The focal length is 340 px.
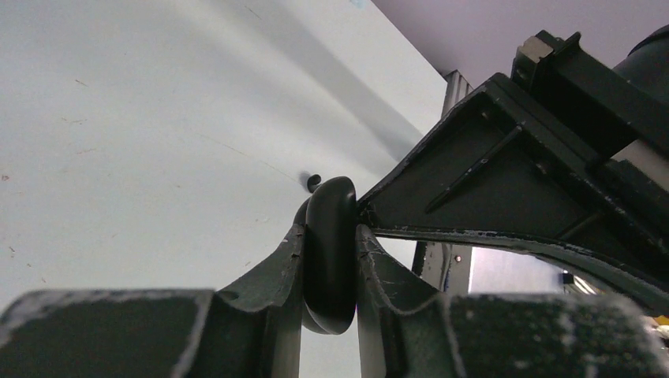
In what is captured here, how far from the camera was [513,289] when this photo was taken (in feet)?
2.256

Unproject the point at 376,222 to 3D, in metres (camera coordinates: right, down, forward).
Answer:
(0.018, 0.015, 0.152)

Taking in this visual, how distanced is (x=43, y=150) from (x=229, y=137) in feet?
0.546

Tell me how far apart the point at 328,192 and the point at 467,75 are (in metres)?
0.767

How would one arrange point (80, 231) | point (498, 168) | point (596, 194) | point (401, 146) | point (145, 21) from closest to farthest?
point (596, 194) → point (498, 168) → point (80, 231) → point (145, 21) → point (401, 146)

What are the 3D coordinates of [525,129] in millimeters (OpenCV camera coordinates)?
(69, -22, 124)

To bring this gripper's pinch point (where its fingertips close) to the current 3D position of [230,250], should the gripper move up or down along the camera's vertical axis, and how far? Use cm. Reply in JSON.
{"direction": "down", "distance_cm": 4.5}

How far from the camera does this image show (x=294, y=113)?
46.0cm

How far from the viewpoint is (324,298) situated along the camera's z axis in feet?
0.416

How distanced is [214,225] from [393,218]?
0.257m

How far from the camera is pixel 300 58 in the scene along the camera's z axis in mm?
494

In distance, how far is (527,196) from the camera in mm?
130

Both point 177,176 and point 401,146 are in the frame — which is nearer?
point 177,176

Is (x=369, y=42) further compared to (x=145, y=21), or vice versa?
(x=369, y=42)

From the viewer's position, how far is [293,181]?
16.88 inches

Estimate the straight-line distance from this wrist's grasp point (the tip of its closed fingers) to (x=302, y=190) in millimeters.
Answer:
288

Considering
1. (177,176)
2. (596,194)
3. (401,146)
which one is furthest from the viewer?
(401,146)

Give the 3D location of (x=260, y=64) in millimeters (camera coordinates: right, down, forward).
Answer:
(-100, -165, 445)

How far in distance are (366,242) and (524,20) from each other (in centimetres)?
72.8

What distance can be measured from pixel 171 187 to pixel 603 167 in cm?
34.0

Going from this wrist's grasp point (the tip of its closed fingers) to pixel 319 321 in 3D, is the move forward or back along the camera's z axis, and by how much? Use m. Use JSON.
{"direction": "back", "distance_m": 0.019}

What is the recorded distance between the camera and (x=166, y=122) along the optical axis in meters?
0.351

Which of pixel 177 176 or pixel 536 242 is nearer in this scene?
pixel 536 242

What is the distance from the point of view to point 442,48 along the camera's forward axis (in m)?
0.749

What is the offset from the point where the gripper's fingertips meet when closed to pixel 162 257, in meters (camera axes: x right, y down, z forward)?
(-0.162, 0.044, 0.167)

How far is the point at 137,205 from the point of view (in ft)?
1.034

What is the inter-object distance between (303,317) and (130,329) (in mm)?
109
